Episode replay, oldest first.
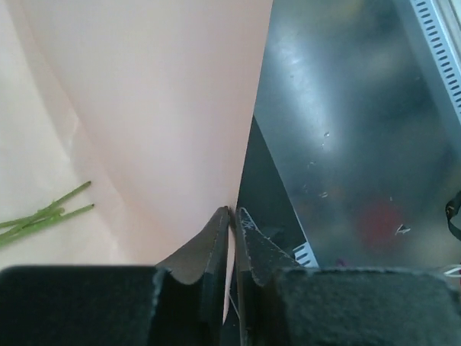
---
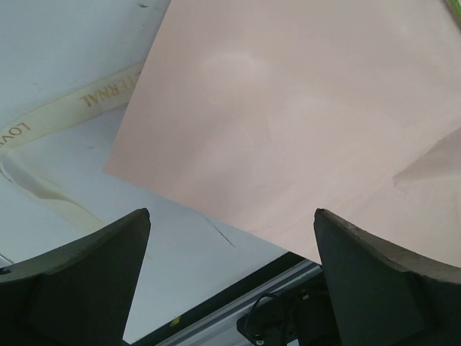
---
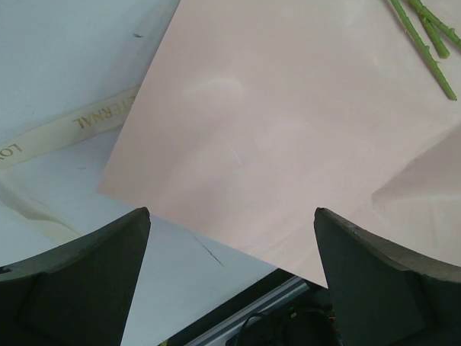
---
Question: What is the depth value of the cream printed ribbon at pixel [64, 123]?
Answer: 252 mm.

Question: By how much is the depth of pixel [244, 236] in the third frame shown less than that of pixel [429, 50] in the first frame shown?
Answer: 194 mm.

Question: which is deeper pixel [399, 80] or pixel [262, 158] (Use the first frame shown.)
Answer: Pixel [399, 80].

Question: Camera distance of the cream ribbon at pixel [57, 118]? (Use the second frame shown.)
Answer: 251 mm.

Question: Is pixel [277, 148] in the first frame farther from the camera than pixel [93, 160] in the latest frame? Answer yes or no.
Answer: Yes.

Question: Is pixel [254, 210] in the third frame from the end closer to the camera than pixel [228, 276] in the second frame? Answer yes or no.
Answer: No.

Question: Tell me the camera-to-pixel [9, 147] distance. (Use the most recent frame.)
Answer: 256 mm.

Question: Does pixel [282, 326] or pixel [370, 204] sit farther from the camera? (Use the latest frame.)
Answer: Pixel [282, 326].

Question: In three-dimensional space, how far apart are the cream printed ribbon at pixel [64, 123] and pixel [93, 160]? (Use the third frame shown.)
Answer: 39 mm.

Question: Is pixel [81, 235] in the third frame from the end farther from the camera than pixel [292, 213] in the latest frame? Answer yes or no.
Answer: Yes.

